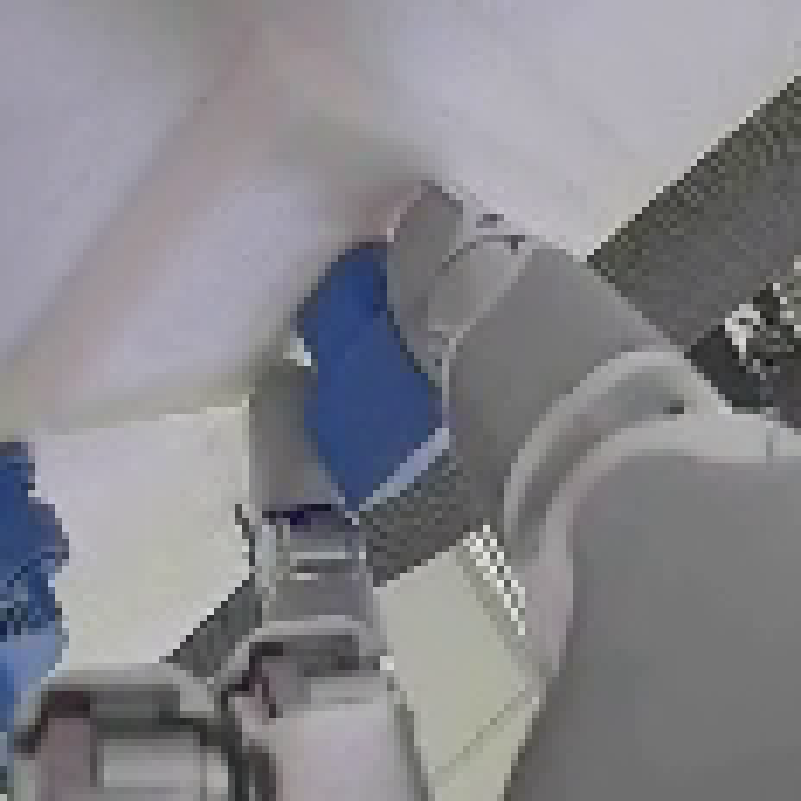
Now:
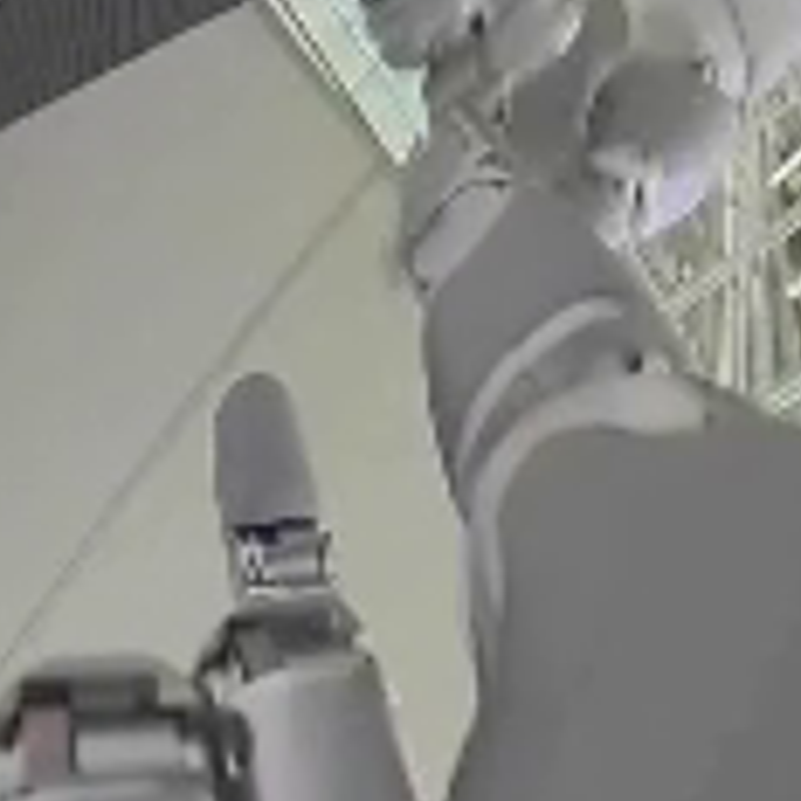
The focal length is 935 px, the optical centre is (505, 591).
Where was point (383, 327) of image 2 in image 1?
out of view
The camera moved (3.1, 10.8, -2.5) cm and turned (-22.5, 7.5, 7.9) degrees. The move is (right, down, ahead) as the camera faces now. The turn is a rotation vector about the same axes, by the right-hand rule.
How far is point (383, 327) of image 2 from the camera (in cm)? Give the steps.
Same point in image 1: out of view, so can't triangulate
Estimated depth ≈ 130.9 cm
